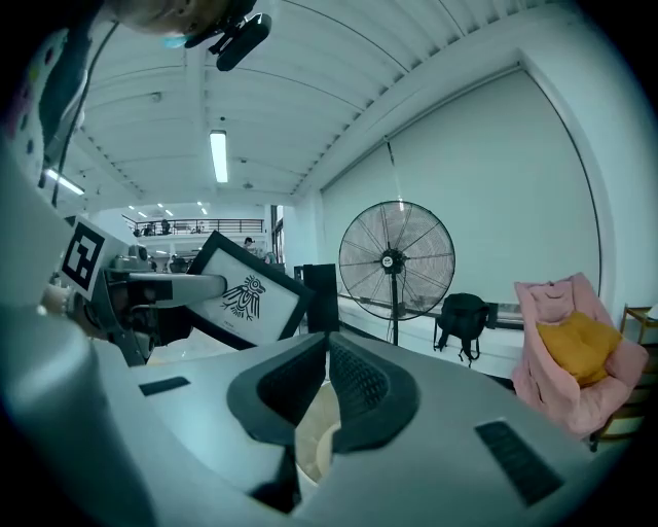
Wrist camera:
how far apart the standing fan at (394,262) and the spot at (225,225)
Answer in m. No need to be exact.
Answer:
Straight line: 5.25m.
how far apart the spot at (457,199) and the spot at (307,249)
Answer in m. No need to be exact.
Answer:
Straight line: 2.78m.
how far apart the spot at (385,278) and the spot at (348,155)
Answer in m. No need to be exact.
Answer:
Straight line: 2.02m.
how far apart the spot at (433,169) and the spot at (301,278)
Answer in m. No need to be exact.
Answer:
Straight line: 1.80m.
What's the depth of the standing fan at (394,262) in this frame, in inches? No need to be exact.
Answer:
Maybe 39in.
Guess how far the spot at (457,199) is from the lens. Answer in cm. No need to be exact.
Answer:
Roughly 111cm from the viewpoint.
